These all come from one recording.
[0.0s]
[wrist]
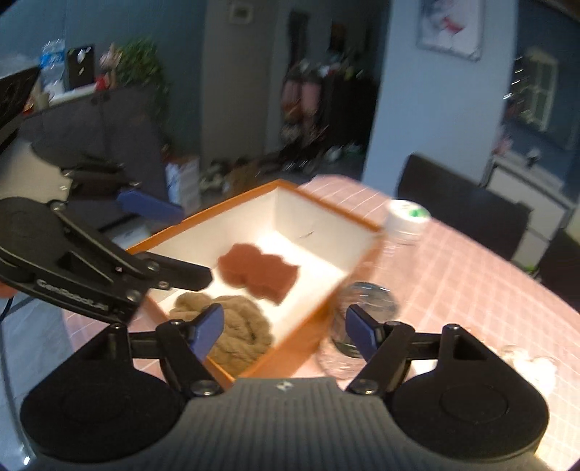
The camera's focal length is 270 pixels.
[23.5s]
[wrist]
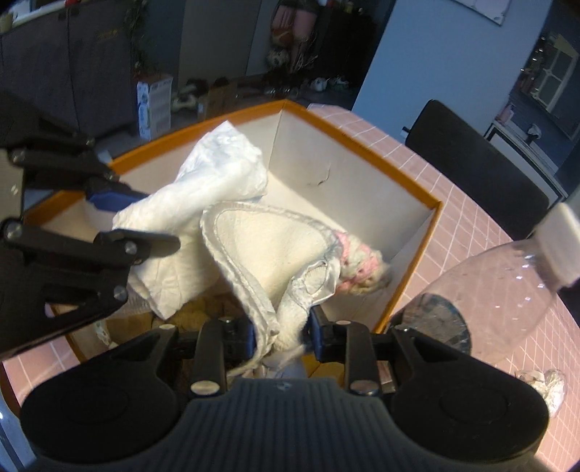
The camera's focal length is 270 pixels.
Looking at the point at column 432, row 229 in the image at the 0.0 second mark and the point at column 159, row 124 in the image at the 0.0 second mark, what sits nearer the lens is the point at column 432, row 229 in the image at the 0.0 second mark.
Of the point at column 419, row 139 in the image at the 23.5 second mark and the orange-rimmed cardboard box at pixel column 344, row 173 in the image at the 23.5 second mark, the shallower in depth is the orange-rimmed cardboard box at pixel column 344, row 173 in the image at the 23.5 second mark.
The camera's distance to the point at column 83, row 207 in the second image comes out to 0.5 ft.
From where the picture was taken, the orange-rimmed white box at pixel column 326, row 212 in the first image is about 1.4 ft away.
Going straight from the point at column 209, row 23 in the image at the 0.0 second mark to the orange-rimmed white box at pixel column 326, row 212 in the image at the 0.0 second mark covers 6.5 ft.
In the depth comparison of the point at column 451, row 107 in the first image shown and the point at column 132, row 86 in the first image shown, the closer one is the point at column 132, row 86 in the first image shown.
